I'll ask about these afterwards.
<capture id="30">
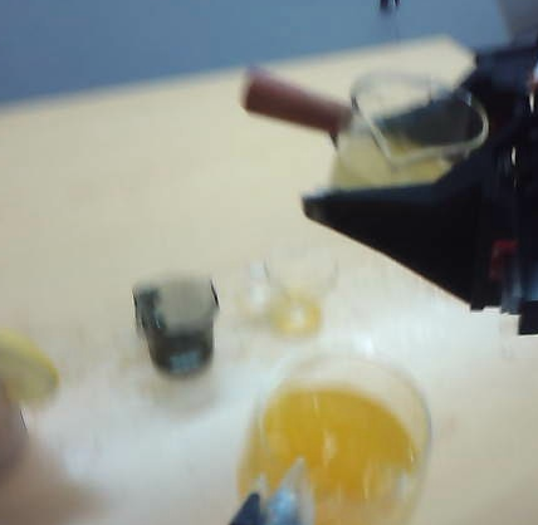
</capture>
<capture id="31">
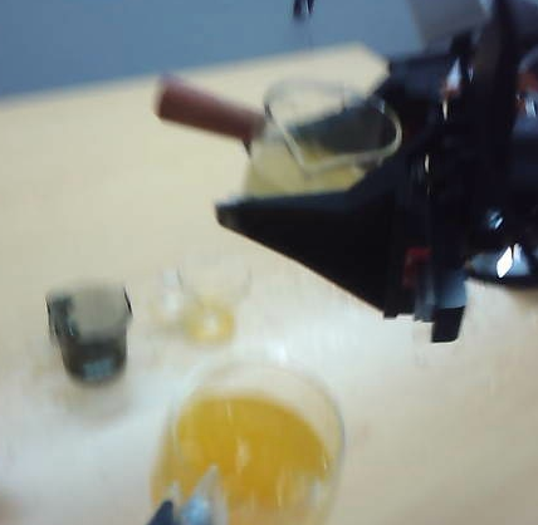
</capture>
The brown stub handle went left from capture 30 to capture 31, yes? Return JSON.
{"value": "yes"}
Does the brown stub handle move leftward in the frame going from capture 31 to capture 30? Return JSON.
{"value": "no"}
